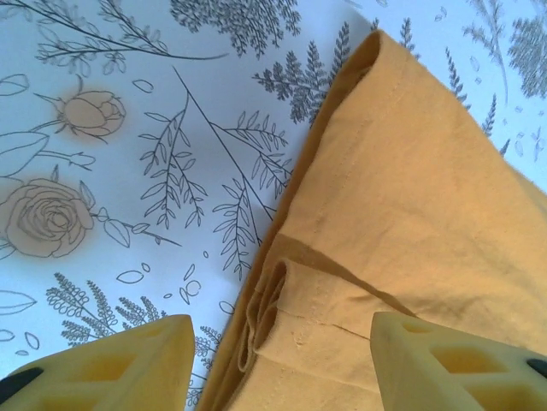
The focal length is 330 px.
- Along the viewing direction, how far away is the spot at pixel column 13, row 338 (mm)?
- Maybe 110mm.
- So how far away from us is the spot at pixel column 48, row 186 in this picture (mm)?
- 112mm, roughly.
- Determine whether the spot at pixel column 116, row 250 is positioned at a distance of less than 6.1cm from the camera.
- No
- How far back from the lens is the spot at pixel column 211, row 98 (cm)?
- Around 13.2cm.
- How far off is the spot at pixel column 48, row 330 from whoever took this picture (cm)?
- Roughly 11.3cm.
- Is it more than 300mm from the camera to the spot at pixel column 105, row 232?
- No
